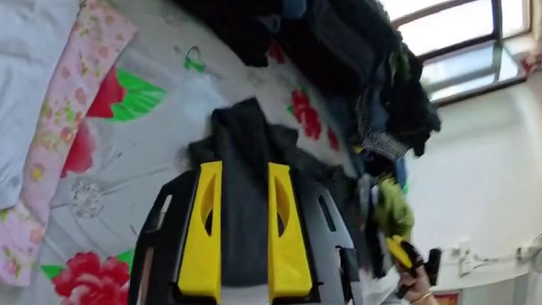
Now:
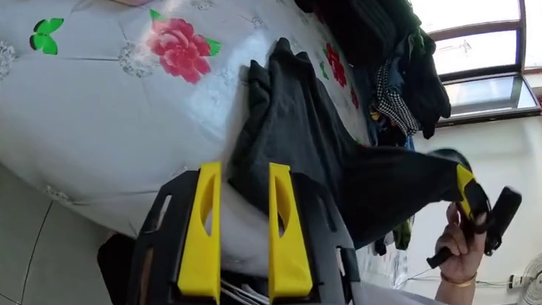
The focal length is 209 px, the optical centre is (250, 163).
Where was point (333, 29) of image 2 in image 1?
[298, 64]
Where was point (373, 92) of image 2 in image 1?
[353, 123]
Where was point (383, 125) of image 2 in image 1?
[368, 155]
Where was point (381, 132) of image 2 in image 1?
[367, 162]
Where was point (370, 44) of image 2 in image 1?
[344, 77]
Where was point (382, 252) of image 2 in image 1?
[381, 277]
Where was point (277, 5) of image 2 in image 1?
[213, 92]
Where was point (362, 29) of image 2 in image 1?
[333, 62]
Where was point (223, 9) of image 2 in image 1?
[126, 183]
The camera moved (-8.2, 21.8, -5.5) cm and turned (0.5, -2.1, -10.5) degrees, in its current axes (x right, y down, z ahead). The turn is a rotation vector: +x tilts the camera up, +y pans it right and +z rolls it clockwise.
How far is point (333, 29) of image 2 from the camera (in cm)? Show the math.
Same point in image 1: (298, 64)
Lens distortion: too large to triangulate
Depth by eye ≈ 60.9 cm
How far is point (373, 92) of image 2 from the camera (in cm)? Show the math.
Same point in image 1: (353, 123)
Lens distortion: too large to triangulate
Depth by eye ≈ 69.9 cm
